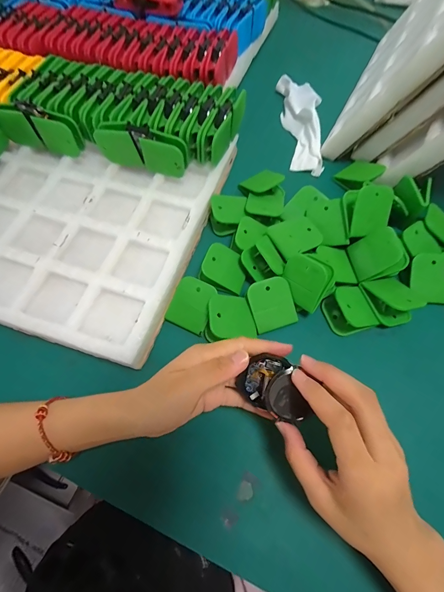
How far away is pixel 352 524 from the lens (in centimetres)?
19.2

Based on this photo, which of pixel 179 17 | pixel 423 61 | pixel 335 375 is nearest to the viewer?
pixel 335 375

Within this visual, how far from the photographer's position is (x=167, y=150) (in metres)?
0.354

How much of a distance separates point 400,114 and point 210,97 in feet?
0.771

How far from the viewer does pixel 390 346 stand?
1.041ft

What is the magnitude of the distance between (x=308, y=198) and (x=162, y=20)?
396 mm

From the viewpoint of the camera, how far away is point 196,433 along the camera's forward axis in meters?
0.277

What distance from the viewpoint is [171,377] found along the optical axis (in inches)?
8.57

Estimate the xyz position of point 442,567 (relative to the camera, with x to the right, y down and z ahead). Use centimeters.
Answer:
(14.8, 18.2, 19.4)

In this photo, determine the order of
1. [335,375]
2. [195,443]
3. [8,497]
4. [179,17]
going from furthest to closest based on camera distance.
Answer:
1. [8,497]
2. [179,17]
3. [195,443]
4. [335,375]

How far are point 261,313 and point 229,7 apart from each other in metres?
0.523

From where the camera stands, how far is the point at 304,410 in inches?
8.88

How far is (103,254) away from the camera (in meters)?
0.340

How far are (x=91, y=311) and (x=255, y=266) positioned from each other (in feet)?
0.621

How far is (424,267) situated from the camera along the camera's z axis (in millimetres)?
327

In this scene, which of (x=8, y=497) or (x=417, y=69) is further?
(x=8, y=497)

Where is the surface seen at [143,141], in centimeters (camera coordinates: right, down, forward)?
(-9.7, -18.9, 35.6)

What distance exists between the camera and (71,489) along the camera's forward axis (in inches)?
23.24

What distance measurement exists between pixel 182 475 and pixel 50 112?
450 millimetres

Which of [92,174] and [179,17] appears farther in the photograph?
[179,17]

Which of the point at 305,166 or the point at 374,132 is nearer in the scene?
the point at 374,132

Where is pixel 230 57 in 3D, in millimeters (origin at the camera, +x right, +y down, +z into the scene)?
(14, -373, 453)

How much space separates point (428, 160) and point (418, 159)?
0.035ft
